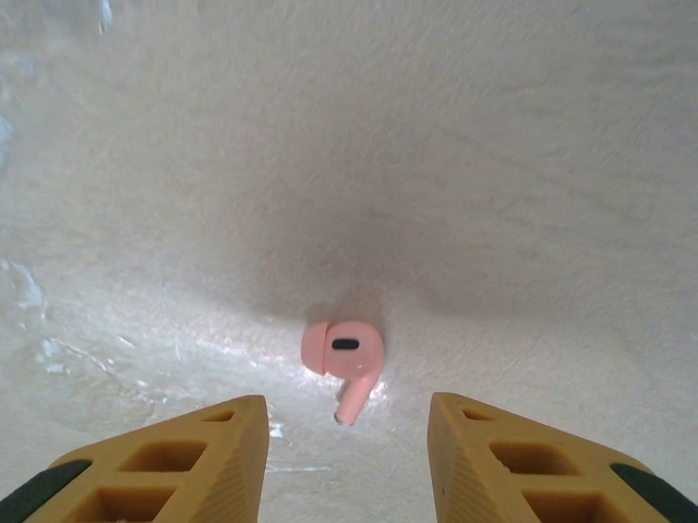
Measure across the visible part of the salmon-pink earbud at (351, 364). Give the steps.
Physical size ~ 2.4 cm
Edges: (325, 321), (369, 394)
Size in the image = sqrt((369 - 325)**2 + (394 - 321)**2) = 85 px
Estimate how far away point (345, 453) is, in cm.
13.1
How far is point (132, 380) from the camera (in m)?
0.127
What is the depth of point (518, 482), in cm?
5.9
